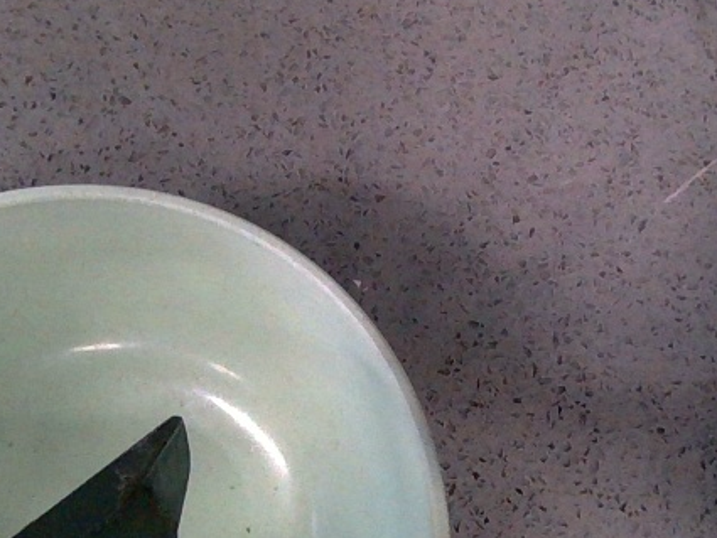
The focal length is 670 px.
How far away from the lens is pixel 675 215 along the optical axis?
0.201 m

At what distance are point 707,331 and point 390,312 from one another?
0.094 m

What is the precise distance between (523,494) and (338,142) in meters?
0.111

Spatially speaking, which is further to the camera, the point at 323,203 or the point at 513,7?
the point at 513,7

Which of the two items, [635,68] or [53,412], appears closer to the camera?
[53,412]

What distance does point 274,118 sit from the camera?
0.199 m

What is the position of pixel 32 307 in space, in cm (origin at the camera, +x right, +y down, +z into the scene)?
(-6.9, 0.8, 14.6)

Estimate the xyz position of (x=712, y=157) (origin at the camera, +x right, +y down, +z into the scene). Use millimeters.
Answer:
(113, -36, 208)

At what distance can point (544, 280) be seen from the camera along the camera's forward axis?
191mm

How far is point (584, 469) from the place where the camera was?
17.6 cm

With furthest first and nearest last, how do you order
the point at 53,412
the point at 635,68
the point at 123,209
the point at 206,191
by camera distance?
the point at 635,68, the point at 206,191, the point at 53,412, the point at 123,209

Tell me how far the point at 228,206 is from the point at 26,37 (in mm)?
79

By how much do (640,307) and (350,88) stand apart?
108mm

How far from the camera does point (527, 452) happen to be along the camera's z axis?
0.577 ft

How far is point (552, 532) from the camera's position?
0.170 meters

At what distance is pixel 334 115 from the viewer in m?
0.201

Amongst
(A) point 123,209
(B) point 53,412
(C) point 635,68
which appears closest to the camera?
(A) point 123,209

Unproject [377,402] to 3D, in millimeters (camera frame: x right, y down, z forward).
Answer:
(4, 24, 122)

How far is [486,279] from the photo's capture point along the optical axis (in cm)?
19.0

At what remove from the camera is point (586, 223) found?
19.8 centimetres

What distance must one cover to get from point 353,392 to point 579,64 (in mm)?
143

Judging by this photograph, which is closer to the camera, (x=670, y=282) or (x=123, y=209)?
(x=123, y=209)
